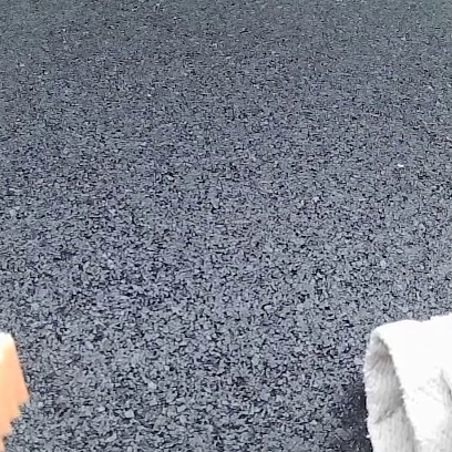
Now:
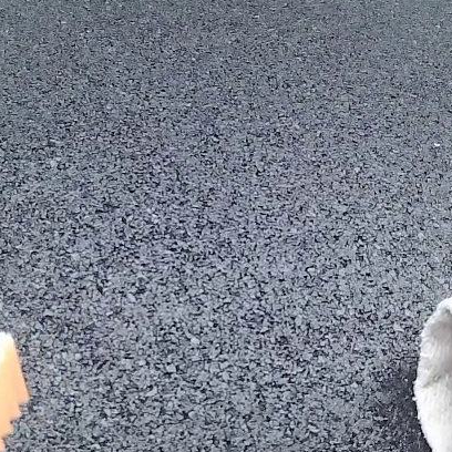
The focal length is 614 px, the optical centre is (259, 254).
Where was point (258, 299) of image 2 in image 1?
[214, 341]
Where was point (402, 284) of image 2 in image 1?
[363, 315]
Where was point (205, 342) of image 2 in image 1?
[162, 387]
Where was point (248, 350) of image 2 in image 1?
[205, 393]
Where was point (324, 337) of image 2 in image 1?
[281, 375]
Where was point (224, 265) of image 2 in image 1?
[179, 307]
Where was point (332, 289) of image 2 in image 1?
[290, 326]
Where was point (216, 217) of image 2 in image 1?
[171, 259]
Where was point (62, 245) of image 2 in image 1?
[22, 295]
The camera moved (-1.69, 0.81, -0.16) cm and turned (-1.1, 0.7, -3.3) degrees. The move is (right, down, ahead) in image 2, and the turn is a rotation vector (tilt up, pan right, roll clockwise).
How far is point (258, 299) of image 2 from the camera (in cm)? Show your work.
In image 1: (214, 341)
Lens distortion: small
Corrected for the turn = (214, 341) rotated by (1.1, -0.7, 3.3) degrees = (202, 326)
Shift in x = 202 − 258 = -56 px
Pixels from centre = 202 − 259 = -57 px
Depth = (focal length × move right − pixels from centre × move ahead) ÷ shift = (614 × (-1.69) − (-57) × (-0.16)) ÷ (-56) = (-1037.66 − 9.12) ÷ (-56) = -1046.78 ÷ (-56) = 18.7 cm
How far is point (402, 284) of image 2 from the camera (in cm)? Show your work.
In image 1: (363, 315)
Lens distortion: too large to triangulate
Estimated depth ≈ 19.5 cm
